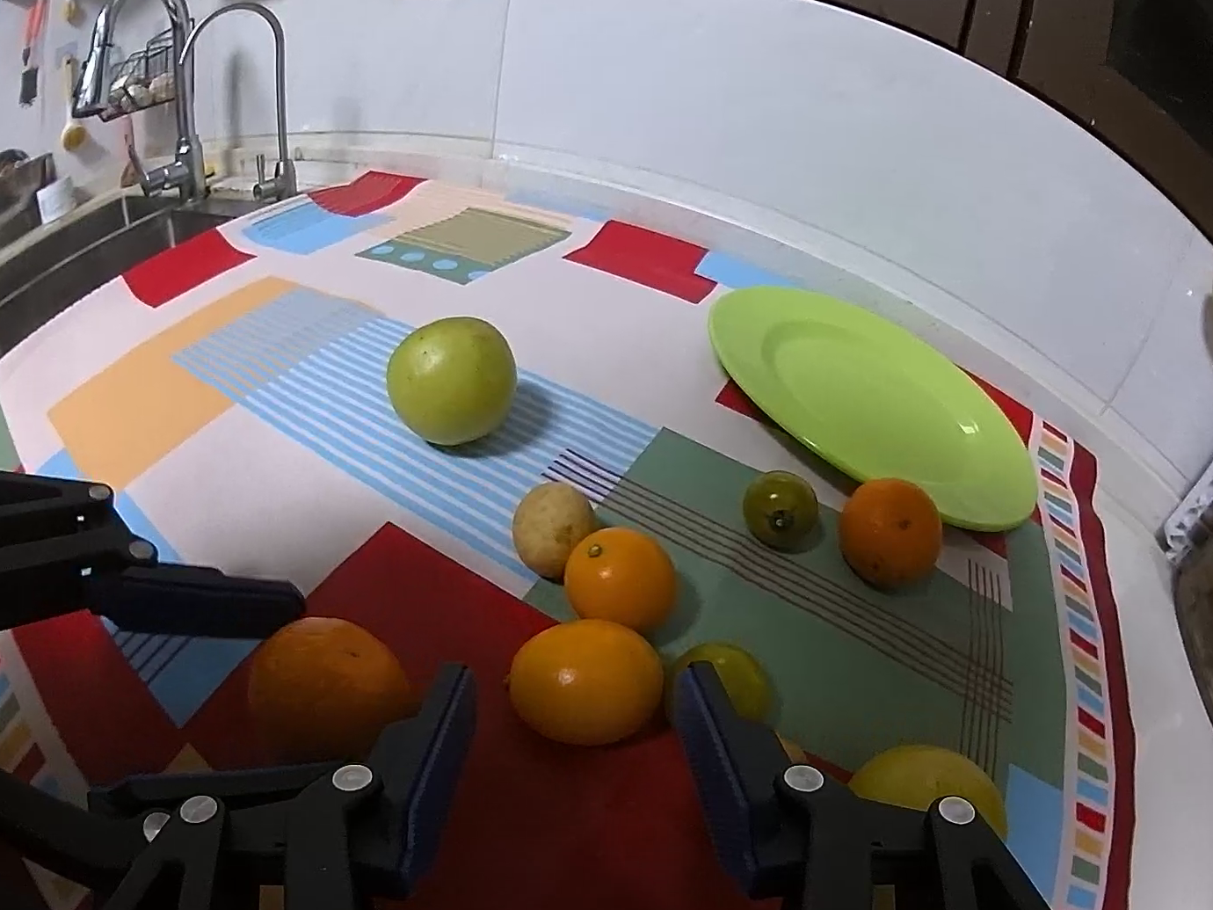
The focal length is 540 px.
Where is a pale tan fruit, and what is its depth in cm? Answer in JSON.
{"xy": [554, 530], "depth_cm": 15.8}
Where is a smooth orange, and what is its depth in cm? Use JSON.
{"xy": [586, 692], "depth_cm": 12.2}
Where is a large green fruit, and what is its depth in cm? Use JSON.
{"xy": [450, 382], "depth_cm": 17.8}
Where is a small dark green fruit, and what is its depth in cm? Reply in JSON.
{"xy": [780, 508], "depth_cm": 18.0}
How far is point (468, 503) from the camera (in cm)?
19.1
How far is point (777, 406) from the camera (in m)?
0.234
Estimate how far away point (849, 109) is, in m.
0.263
